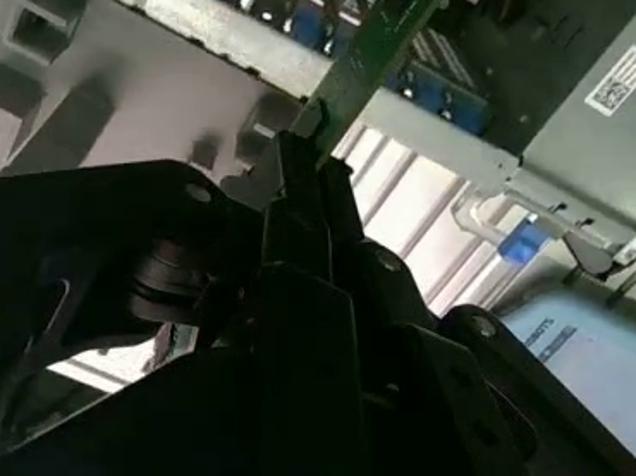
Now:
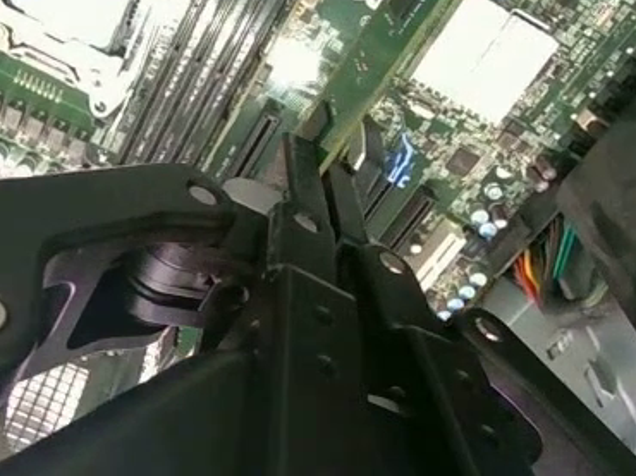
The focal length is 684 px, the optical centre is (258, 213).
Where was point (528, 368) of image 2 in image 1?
on the gripper
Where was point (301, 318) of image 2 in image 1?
on the gripper
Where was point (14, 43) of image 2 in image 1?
out of view
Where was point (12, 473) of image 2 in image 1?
on the gripper
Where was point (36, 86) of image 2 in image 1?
out of view
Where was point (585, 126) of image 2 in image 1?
out of view
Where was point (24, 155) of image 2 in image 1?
out of view
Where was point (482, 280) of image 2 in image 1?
out of view
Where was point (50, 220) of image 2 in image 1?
on the gripper
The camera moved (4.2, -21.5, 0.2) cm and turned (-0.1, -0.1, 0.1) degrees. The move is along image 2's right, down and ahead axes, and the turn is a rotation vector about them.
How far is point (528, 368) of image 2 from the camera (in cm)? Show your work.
Same point in image 1: it moves with the camera, so can't triangulate
Estimated depth ≈ 11.5 cm
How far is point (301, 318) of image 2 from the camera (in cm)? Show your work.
Same point in image 1: it moves with the camera, so can't triangulate
Estimated depth ≈ 9.3 cm
